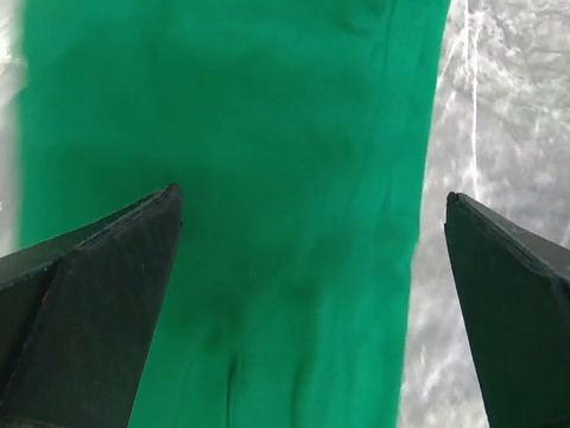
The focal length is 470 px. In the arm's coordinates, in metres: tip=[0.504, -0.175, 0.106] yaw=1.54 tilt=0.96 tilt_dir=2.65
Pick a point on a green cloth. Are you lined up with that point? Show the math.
Green cloth: pixel (233, 14)
Going straight down, the gripper lands at: (232, 175)
Offset right in the image ≈ -0.001 m
Offset up in the image ≈ 0.071 m
Image right, in the arm's axes = (cos(yaw), sin(yaw)) = (cos(1.54), sin(1.54)) = (0.031, 1.000)
Image up, in the arm's axes = (-sin(yaw), cos(yaw)) = (-1.000, 0.031)
Move = offset right * image right + offset up * image up = -0.001 * (0.031, 1.000) + 0.071 * (-1.000, 0.031) = (-0.071, 0.001) m
New position = tip + move = (0.504, -0.175) + (-0.071, 0.001) = (0.433, -0.174) m
Length of the move = sqrt((-0.071)^2 + 0.001^2) = 0.071 m
Lined up (within 0.02 m)? 0.071 >= 0.02, so no
